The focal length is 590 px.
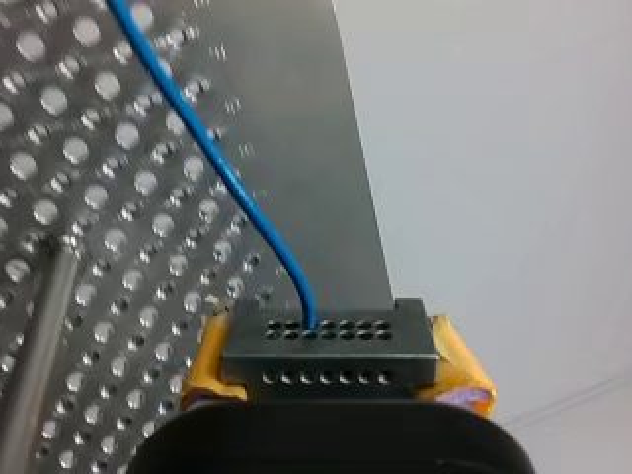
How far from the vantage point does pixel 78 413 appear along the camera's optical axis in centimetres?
27.4

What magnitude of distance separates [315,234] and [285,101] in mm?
61

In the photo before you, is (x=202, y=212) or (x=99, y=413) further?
(x=99, y=413)

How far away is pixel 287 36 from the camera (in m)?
0.24

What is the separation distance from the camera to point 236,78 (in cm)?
23.6

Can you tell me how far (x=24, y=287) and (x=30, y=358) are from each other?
0.279ft

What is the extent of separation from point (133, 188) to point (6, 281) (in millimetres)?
64

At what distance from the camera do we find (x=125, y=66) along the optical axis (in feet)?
0.74

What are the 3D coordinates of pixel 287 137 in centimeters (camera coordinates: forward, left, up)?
(25.1, 1.2, 4.2)

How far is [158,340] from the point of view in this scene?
0.27 metres

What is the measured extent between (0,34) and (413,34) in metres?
0.24

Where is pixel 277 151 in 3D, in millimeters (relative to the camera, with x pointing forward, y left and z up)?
(252, 16, 36)

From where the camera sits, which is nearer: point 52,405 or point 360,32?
point 52,405

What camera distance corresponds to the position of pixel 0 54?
0.697 feet

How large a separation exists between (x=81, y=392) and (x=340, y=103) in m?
0.17

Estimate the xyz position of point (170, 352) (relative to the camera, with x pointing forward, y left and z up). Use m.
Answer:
(0.275, 0.067, -0.054)

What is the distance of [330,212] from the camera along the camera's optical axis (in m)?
0.27

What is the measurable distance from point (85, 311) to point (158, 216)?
2.10 inches

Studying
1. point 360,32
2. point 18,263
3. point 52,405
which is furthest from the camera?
point 360,32

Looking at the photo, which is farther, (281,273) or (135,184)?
(281,273)

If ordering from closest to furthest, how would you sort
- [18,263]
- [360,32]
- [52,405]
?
[18,263], [52,405], [360,32]

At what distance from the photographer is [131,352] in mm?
269

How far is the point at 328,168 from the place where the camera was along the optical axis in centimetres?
26.1
